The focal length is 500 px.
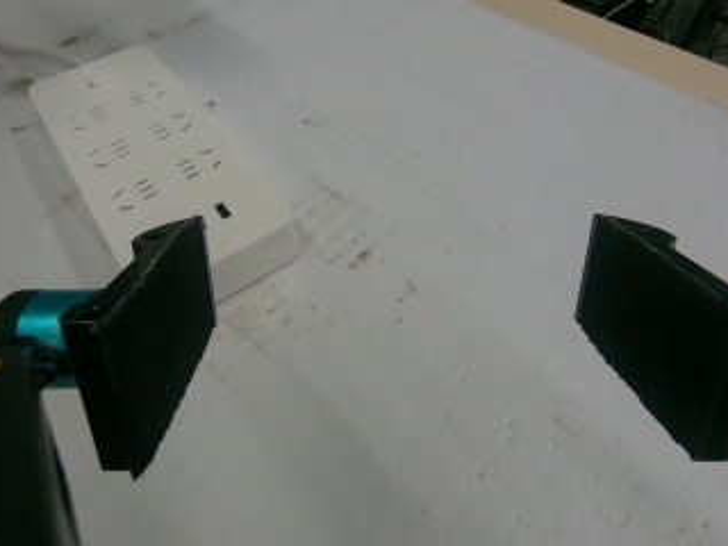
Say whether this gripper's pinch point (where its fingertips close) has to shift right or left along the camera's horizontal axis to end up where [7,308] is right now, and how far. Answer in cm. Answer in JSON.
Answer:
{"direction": "left", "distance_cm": 6.7}

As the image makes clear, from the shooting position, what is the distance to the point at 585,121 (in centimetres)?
33.4

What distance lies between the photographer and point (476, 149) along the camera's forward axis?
321mm

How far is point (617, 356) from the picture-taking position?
9.8 cm

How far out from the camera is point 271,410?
22.4 centimetres

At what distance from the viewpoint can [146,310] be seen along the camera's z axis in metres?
0.082

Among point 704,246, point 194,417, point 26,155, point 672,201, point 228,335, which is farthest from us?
point 26,155

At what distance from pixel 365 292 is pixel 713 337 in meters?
0.191

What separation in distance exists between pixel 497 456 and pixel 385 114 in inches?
9.24

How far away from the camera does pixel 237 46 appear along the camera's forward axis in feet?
1.312

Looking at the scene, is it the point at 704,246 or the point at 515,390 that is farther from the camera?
the point at 704,246

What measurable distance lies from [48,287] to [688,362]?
293 millimetres

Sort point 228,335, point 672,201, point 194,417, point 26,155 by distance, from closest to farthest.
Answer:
1. point 194,417
2. point 228,335
3. point 672,201
4. point 26,155

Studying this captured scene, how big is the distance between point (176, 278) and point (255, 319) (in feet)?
0.528

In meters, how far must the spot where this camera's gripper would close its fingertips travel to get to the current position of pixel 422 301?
0.145

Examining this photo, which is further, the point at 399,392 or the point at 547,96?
the point at 547,96

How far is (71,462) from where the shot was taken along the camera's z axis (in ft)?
0.697

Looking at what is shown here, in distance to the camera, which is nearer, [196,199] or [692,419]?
[692,419]

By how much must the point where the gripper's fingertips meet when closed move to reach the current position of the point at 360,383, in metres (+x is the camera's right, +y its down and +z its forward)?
(-0.009, 0.045, 0.118)

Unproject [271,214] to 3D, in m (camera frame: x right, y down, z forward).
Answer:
(-0.047, -0.030, 0.253)

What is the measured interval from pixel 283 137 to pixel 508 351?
0.664 feet

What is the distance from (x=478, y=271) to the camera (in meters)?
0.265

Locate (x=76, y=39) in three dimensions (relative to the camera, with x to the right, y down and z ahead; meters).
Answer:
(-0.245, -0.199, 0.414)

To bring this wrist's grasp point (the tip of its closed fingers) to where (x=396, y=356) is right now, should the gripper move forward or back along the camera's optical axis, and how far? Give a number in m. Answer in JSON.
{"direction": "forward", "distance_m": 0.125}

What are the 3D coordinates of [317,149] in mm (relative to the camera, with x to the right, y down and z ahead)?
(-31, -82, 326)

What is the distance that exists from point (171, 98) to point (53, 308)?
0.270m

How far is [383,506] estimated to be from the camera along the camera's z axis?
20.0 centimetres
